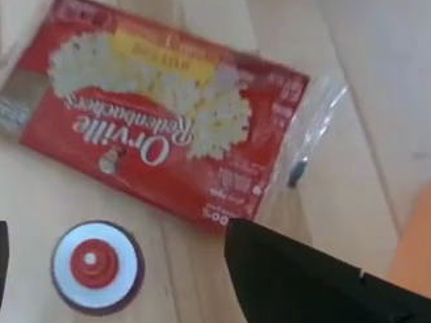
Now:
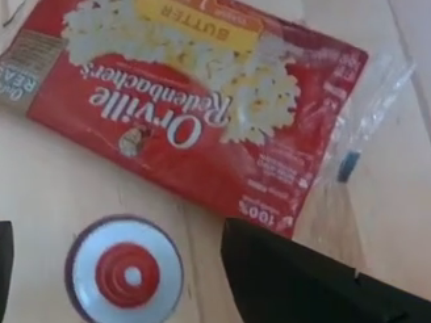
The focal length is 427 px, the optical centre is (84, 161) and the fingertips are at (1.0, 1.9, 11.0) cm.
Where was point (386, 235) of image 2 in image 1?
[334, 231]
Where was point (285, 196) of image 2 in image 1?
[242, 202]
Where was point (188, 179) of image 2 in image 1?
[160, 191]
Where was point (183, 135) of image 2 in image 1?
[154, 154]
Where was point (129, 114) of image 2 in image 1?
[107, 138]
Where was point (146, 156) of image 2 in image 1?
[123, 173]
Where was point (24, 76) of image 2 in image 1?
[17, 109]
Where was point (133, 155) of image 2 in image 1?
[112, 172]
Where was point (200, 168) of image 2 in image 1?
[169, 181]
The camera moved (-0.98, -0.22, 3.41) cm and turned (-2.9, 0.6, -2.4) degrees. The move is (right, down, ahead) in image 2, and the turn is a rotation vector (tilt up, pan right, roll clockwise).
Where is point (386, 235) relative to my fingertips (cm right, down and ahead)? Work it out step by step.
Same point in image 1: (334, 231)
Lens distortion: small
With the camera's turn undone = (334, 231) rotated by (2.9, -0.6, 2.4) degrees = (324, 219)
Shift in x = 324 − 386 = -62 px
Pixels from centre = 324 − 84 = 240 px
Depth = (focal length × move right − pixels from centre × move ahead) / shift = (427 × (-0.98) − 240 × 3.41) / (-62) = (-418.46 − 818.4) / (-62) = -1236.86 / (-62) = 19.9 cm
Right of the camera ≈ 14.3 cm
Down from the camera ≈ 3.5 cm
Offset = (right, down, depth) − fingertips = (14.3, 3.5, 19.9) − (1.0, 1.9, 11.0) = (13.3, 1.6, 8.9) cm
Is that point where the fingertips would close? no
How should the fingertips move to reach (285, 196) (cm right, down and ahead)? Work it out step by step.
Same point in image 1: (242, 202)
Lens distortion: small
With the camera's turn undone = (242, 202) rotated by (2.9, -0.6, 2.4) degrees = (235, 187)
Shift in x = 235 − 285 = -50 px
Pixels from centre = 235 − 84 = 151 px
Depth = (focal length × move right − pixels from centre × move ahead) / shift = (427 × (-0.98) − 151 × 3.41) / (-50) = (-418.46 − 514.91) / (-50) = -933.37 / (-50) = 18.7 cm
Right of the camera = (x − centre x) × depth / focal length = (285 − 84) × 18.7 / 427 = 8.8 cm
Down from the camera = (y − centre y) × depth / focal length = (196 − 161) × 18.7 / 427 = 1.5 cm
Offset = (right, down, depth) − fingertips = (8.8, 1.5, 18.7) − (1.0, 1.9, 11.0) = (7.8, -0.4, 7.7) cm
Is that point where the fingertips would close? no
